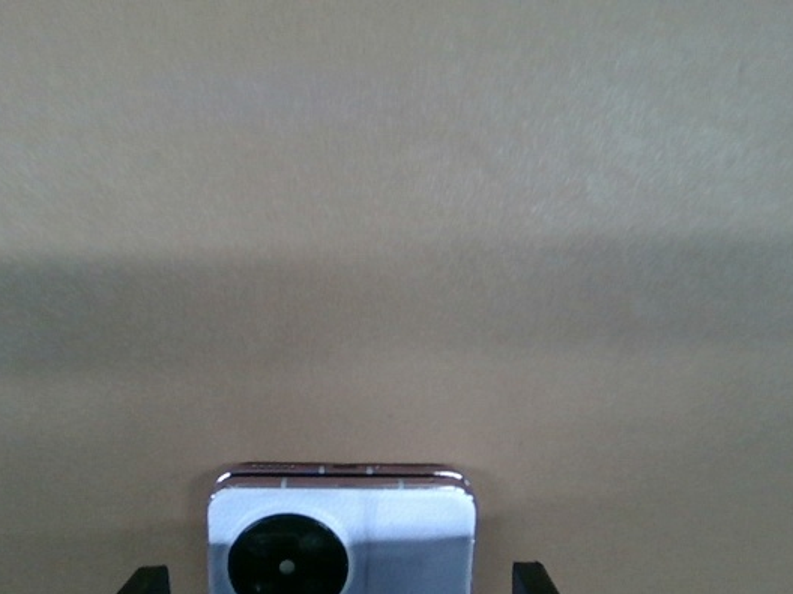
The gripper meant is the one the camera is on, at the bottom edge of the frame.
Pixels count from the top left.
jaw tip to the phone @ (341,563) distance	0.5 in
